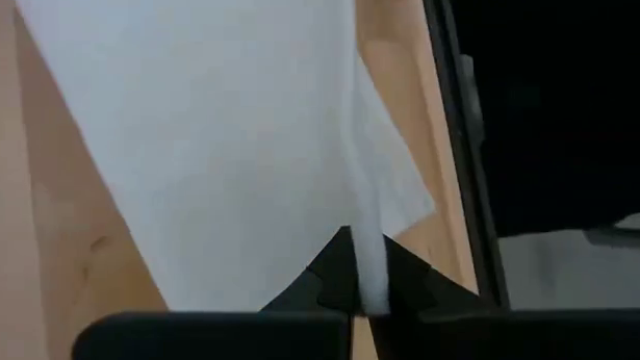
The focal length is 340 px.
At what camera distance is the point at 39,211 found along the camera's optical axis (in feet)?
0.390

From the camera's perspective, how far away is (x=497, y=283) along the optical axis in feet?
0.608

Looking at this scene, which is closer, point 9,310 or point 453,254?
point 9,310

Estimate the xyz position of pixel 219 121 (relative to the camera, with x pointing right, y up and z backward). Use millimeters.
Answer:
(-43, 25, -144)

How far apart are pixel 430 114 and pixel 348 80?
0.173 ft

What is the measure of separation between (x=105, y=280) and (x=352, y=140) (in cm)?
11.8

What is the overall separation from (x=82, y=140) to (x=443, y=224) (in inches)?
6.68

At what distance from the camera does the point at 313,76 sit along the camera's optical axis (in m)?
0.164

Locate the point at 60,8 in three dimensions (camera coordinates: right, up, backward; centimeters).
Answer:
(-9.7, 6.4, -12.7)

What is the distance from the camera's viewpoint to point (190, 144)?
0.455ft

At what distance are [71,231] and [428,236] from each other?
0.157m

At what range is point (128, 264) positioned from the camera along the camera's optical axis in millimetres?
126

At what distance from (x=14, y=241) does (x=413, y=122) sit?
0.177m

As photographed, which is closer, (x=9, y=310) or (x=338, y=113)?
(x=9, y=310)

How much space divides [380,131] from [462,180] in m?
0.057

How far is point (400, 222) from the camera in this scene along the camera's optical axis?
16.9 centimetres

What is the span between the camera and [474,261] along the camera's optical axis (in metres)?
0.184

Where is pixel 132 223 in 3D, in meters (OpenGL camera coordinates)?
(-0.070, -0.016, -0.127)

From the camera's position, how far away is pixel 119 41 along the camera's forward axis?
130 millimetres

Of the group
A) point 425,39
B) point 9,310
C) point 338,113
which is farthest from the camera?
point 425,39

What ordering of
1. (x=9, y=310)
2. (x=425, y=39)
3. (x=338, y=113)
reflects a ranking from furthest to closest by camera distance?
1. (x=425, y=39)
2. (x=338, y=113)
3. (x=9, y=310)

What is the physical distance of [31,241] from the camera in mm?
117

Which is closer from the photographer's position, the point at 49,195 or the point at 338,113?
the point at 49,195
